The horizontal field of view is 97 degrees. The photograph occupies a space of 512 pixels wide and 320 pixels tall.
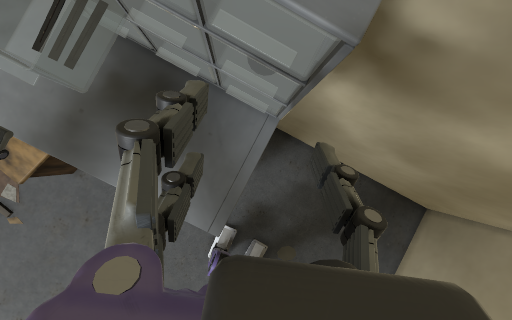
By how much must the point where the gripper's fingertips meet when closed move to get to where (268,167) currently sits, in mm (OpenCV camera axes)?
(72, 47, 1201)

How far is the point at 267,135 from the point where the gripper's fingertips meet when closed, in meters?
0.30

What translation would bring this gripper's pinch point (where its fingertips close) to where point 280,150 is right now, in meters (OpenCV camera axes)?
(0.144, -0.054, 1.205)

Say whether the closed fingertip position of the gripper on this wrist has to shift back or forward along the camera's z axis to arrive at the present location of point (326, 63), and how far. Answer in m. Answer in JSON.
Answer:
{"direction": "forward", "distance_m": 0.037}

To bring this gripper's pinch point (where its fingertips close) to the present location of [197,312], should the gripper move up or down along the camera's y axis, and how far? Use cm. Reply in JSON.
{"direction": "down", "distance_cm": 2.8}

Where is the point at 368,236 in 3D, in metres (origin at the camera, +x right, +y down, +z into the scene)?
(0.049, 0.033, 0.099)

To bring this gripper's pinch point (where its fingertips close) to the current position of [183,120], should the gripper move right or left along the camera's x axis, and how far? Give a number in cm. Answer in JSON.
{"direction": "left", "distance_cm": 3.5}

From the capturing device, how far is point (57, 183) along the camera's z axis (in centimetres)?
127.1

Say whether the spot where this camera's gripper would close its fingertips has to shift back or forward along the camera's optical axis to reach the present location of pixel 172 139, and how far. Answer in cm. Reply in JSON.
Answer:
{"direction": "back", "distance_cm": 6.2}

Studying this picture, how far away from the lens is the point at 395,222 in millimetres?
1414

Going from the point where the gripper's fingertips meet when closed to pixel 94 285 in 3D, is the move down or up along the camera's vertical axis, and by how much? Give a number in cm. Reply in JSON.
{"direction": "down", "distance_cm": 2.4}

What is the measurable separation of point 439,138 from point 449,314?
0.68 meters

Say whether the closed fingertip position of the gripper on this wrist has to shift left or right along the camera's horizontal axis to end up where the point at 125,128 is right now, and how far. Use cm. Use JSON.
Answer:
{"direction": "left", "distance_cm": 5.0}

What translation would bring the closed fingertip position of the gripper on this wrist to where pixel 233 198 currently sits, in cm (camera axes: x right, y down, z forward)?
(-4.6, 7.8, 29.0)

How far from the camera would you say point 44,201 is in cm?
126.6

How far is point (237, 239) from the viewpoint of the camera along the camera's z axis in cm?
134.4

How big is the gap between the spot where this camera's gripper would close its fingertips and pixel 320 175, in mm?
42

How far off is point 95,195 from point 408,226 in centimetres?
187.5

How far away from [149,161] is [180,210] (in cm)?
6.4

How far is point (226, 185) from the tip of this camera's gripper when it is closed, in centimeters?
30.0
